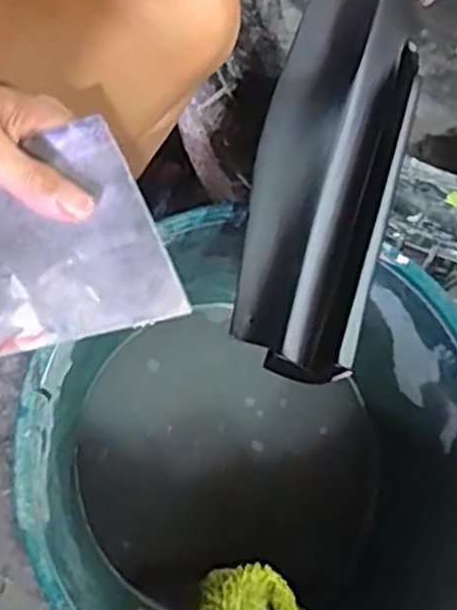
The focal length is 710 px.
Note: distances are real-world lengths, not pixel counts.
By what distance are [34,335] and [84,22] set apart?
176mm

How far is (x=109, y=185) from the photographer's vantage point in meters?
0.323

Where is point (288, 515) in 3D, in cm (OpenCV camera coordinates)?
(4.9, 17.7, 66.6)

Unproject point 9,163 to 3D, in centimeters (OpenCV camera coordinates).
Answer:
(-9.8, -6.3, 30.3)

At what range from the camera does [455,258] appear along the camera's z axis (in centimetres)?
61.8

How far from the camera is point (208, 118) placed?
65.7 cm

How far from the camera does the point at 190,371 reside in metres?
0.674

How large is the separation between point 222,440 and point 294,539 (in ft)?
0.325

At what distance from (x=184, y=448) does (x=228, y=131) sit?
0.289 m

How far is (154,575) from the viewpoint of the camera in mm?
656

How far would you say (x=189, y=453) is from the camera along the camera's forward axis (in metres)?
0.665

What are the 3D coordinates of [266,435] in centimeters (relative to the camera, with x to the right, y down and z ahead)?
(3.1, 11.2, 66.9)

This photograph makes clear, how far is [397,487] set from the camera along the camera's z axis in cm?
63.8

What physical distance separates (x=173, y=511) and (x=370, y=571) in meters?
0.173

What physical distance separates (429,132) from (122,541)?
0.588m

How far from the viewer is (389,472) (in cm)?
64.4

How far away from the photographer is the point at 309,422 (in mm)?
674

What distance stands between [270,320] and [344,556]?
28.9 centimetres
